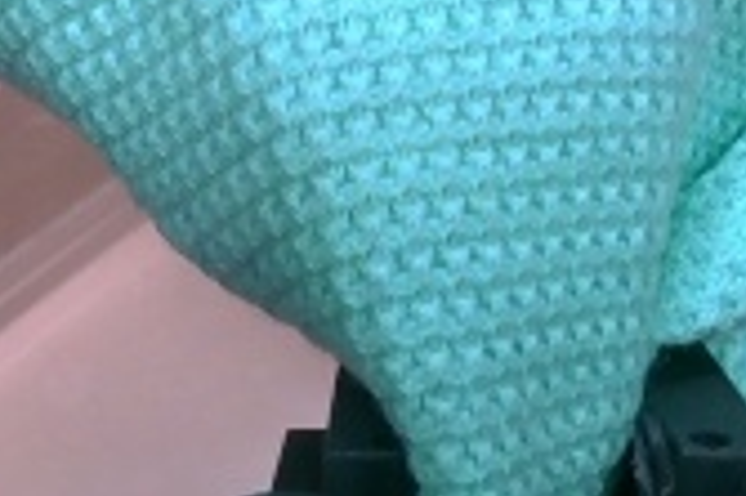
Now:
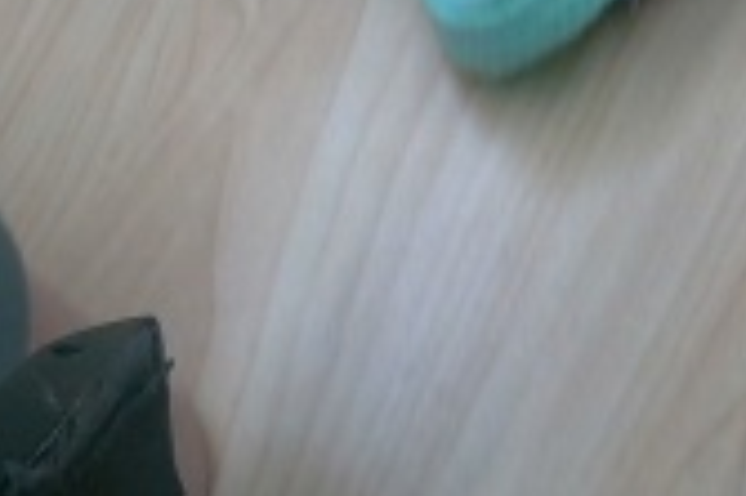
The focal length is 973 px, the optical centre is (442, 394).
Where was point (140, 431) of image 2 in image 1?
on the gripper
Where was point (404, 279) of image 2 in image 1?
out of view
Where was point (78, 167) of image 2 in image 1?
hidden
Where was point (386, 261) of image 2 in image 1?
out of view
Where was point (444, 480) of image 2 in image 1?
out of view
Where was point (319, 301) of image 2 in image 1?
out of view
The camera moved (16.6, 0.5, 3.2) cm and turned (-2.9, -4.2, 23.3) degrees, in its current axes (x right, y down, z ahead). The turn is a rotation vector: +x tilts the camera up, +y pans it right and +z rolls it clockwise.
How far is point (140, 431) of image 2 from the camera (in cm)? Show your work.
Same point in image 1: it moves with the camera, so can't triangulate
Estimated depth ~ 9.8 cm
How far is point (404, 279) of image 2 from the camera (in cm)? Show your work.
Same point in image 1: out of view, so can't triangulate
Estimated depth ~ 20.9 cm
